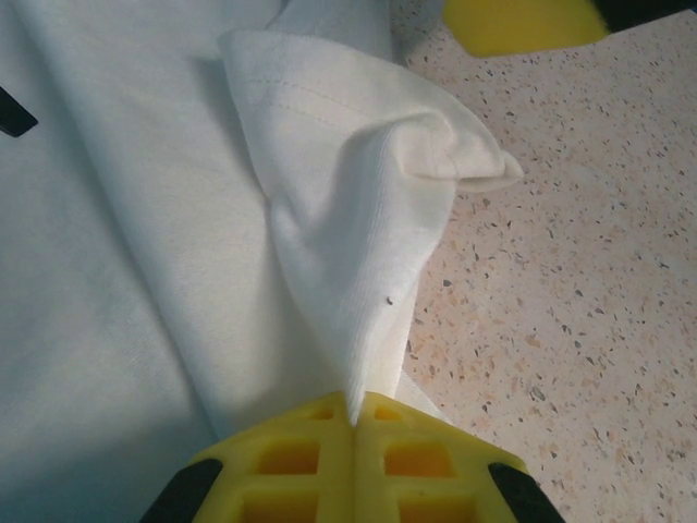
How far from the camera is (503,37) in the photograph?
9.3cm

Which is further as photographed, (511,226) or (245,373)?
(511,226)

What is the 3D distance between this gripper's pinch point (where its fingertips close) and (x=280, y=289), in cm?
3.3

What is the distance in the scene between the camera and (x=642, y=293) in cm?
16.8

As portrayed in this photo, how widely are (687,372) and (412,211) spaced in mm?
137

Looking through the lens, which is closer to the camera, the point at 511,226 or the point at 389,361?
the point at 389,361

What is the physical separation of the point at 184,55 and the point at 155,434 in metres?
0.099

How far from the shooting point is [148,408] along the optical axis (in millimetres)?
86

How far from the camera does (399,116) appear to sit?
12.1cm

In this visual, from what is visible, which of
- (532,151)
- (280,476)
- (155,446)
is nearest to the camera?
(280,476)

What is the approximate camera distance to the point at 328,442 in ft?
0.227

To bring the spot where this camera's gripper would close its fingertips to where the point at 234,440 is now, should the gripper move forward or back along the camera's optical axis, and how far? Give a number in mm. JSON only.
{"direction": "back", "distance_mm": 23}

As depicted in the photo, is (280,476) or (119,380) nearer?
(280,476)

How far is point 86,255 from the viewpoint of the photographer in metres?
0.094

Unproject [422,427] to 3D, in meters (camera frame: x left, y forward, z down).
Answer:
(-0.013, 0.074, 0.029)

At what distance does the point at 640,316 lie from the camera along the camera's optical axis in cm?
16.2

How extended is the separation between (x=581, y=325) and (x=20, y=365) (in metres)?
0.159

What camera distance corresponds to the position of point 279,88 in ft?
0.357

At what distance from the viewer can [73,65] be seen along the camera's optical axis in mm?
103

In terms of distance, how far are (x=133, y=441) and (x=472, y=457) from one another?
6.5 cm

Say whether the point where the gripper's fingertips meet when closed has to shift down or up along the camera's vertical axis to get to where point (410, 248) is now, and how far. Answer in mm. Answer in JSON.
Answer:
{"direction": "up", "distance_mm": 37}

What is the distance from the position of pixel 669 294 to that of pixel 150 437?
0.197 metres

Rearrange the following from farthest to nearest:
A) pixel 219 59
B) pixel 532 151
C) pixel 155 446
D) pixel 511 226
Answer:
pixel 532 151 > pixel 511 226 > pixel 219 59 > pixel 155 446

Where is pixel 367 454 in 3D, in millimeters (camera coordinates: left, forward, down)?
(-3, 66, 30)

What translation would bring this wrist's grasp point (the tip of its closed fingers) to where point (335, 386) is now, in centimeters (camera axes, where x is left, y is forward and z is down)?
(0.4, 0.1, -0.7)

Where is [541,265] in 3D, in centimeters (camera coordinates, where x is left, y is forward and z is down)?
(-6.9, 15.2, 0.2)

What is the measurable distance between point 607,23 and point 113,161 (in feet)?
0.350
